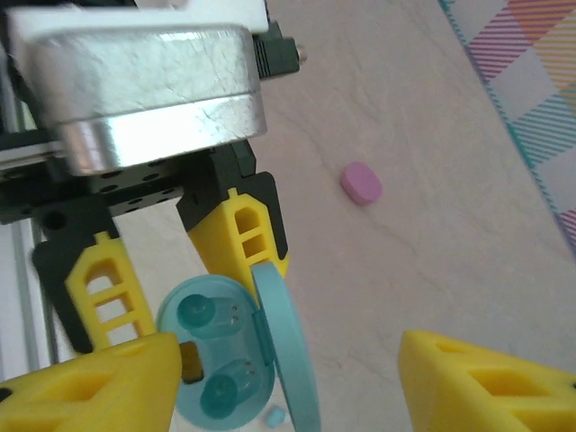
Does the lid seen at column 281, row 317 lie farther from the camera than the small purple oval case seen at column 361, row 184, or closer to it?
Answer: closer
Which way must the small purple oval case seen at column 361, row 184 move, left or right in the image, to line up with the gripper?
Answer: left
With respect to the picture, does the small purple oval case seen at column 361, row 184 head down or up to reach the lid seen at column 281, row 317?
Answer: down
